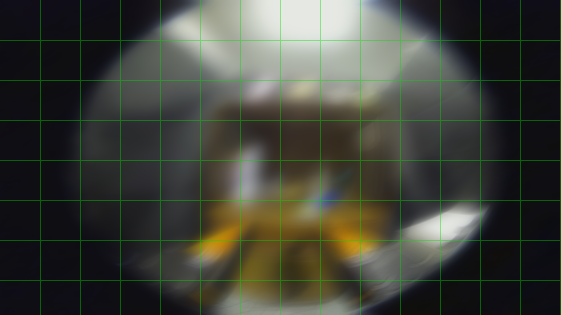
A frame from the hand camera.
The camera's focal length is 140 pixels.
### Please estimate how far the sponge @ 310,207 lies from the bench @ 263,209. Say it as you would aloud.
six inches

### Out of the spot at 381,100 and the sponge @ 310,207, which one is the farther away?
the spot at 381,100

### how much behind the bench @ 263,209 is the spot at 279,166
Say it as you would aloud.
eleven inches

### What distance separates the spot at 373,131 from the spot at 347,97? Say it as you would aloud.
forty-eight inches

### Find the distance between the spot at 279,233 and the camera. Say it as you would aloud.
thirteen inches

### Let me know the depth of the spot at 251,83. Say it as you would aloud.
fifty-five inches

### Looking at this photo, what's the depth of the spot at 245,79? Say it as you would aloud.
fifty-three inches

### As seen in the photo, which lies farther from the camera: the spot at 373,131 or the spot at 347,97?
the spot at 347,97

